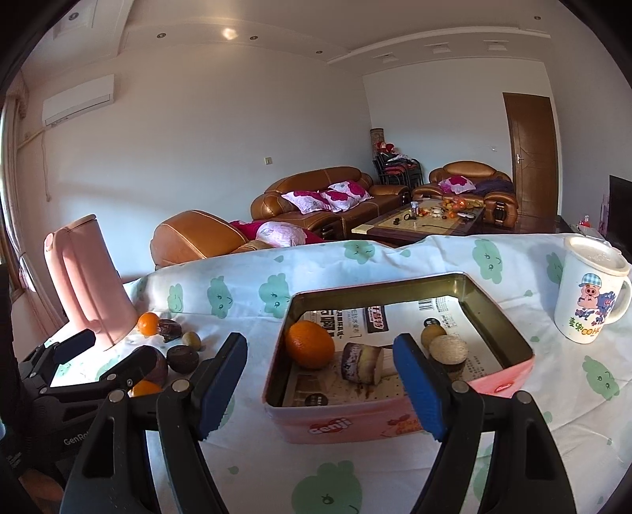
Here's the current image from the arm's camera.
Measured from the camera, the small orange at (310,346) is 19.7 centimetres away.
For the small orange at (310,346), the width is 4.6 centimetres.
